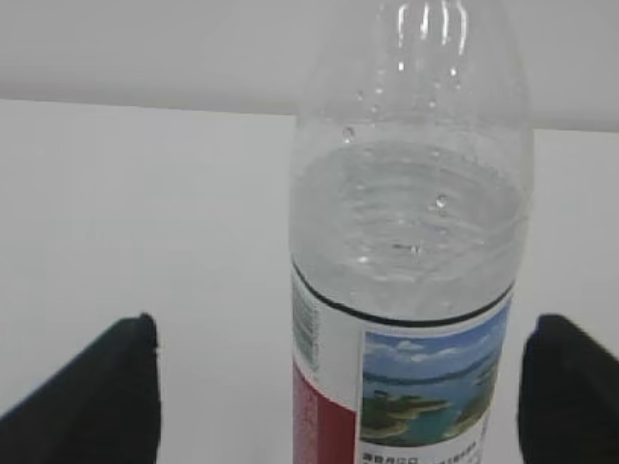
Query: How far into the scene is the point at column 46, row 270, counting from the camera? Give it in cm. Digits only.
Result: 38.5
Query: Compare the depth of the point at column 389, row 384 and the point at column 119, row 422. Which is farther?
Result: point at column 389, row 384
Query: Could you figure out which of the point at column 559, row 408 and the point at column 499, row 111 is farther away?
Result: point at column 499, row 111
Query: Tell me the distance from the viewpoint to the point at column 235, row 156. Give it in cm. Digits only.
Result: 47.4
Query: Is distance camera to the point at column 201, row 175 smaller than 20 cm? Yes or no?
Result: No.
